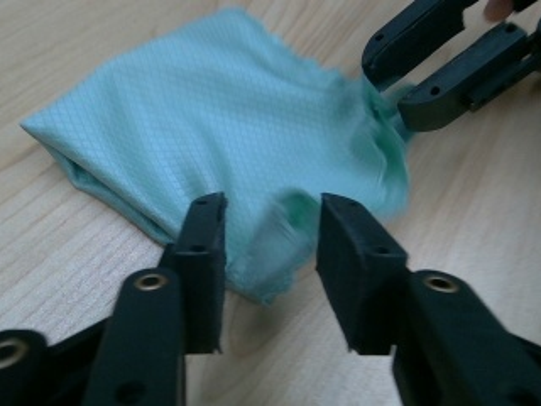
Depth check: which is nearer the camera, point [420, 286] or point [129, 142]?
That would be point [420, 286].
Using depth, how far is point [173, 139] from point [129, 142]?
Straight line: 1.6 centimetres.
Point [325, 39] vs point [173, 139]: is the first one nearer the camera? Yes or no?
No
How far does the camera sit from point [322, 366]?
About 11.9 centimetres from the camera.
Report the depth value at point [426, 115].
Close to 13.3 centimetres.
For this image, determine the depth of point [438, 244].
It's roughly 15.0 centimetres from the lens.
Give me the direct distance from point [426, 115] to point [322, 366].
Estimated: 9.2 centimetres.
